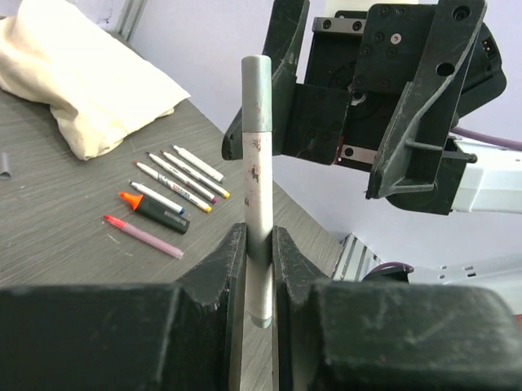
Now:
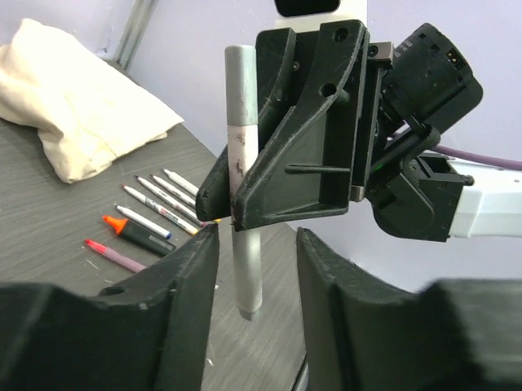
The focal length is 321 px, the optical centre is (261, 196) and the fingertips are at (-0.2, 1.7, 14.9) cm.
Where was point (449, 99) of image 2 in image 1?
[475, 86]
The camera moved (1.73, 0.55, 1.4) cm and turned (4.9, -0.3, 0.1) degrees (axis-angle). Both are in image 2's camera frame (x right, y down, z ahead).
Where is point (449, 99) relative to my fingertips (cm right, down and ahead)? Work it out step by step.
Same point in image 1: (475, 86)
Lens distortion: too large to triangulate
Depth by eye ≈ 22.8 cm
Right of the camera ≈ 13.6 cm
Down from the camera ≈ -7.0 cm
From the fingertips = (right, down, depth) - fingertips = (13.6, -7.0, 22.8) - (-0.2, 1.7, 14.9) = (13.8, -8.7, 7.9) cm
Would closing now pinch that exact spot? no
